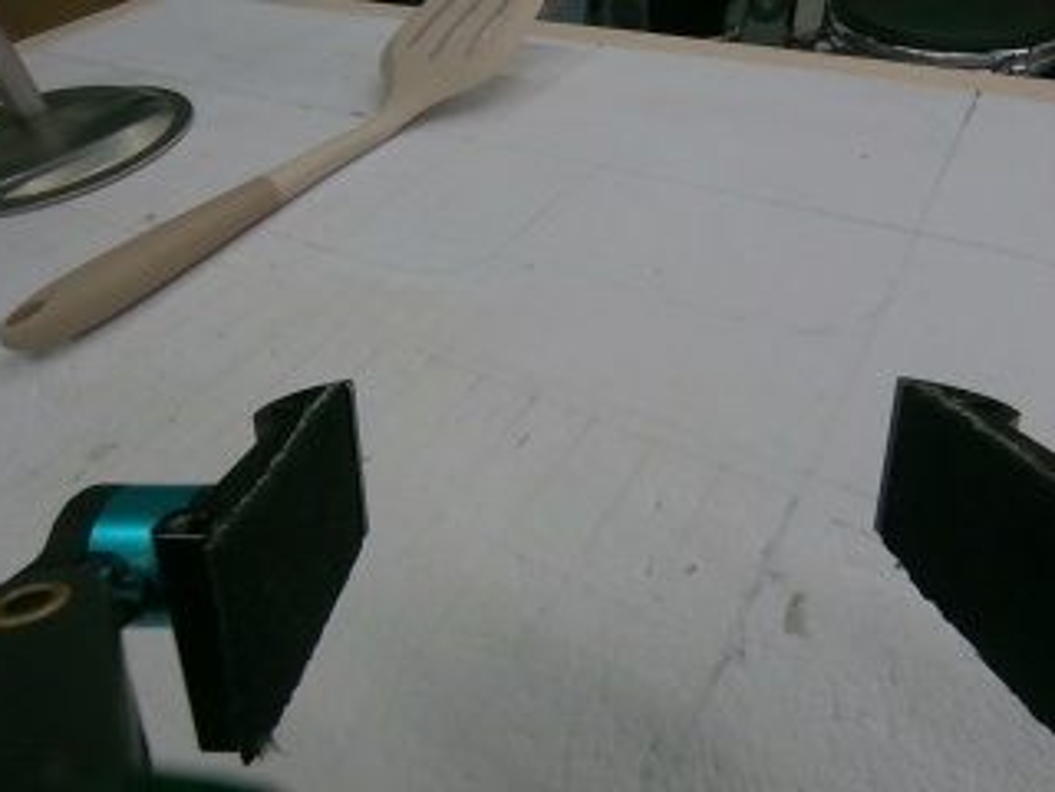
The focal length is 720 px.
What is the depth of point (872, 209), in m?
0.269
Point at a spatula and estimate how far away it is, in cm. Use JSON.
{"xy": [456, 41], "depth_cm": 36.3}
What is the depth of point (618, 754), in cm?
14.2
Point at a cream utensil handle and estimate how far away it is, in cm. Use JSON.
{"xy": [113, 282], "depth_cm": 25.6}
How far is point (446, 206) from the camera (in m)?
0.299
